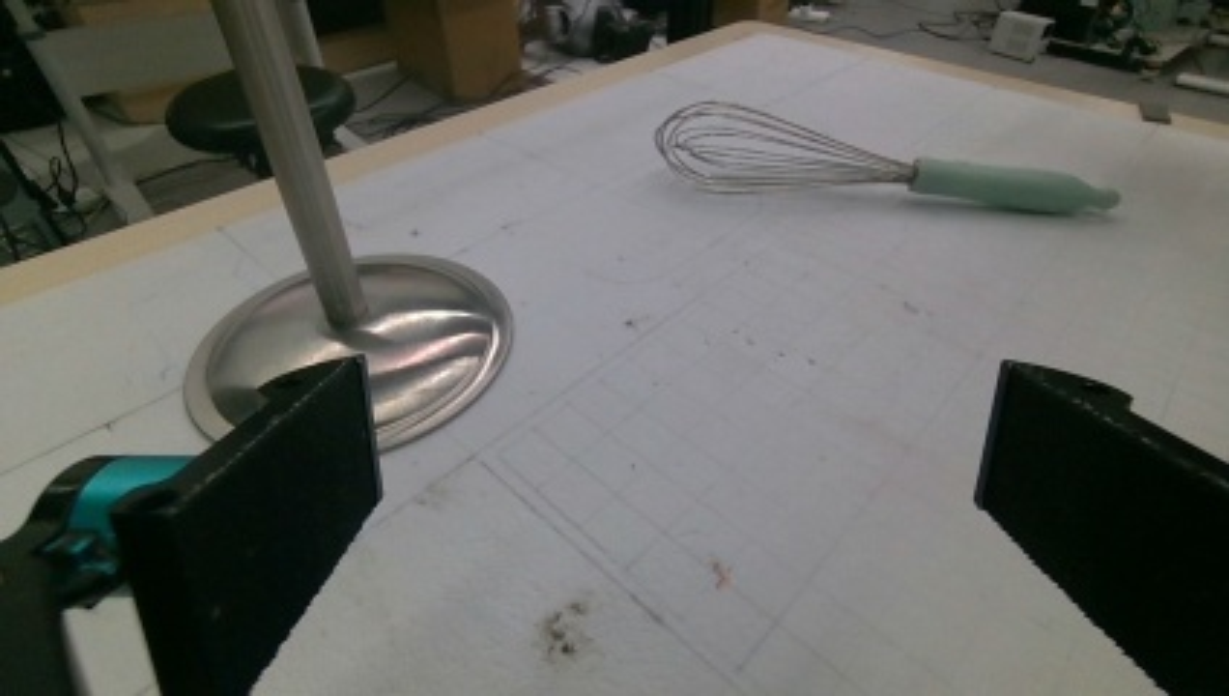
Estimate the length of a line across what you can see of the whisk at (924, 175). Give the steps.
Physical span: about 30.5 cm
Opposite edges: (655, 137), (1114, 203)
Span in the image = sqrt((1114 - 655)^2 + (203 - 137)^2) = 464 px
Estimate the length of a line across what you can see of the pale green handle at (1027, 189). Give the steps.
Physical span: about 12.7 cm
Opposite edges: (915, 178), (1116, 198)
Span in the image = sqrt((1116 - 915)^2 + (198 - 178)^2) = 202 px
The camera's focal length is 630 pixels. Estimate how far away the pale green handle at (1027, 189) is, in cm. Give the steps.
Depth = focal length * physical span / span in the image = 630 * 12.7 / 202 = 39.6 cm
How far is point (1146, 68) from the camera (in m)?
2.327
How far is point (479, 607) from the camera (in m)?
0.205
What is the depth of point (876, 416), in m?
0.269
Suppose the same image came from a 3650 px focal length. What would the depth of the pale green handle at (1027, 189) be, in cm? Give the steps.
Depth = focal length * physical span / span in the image = 3650 * 12.7 / 202 = 229.5 cm
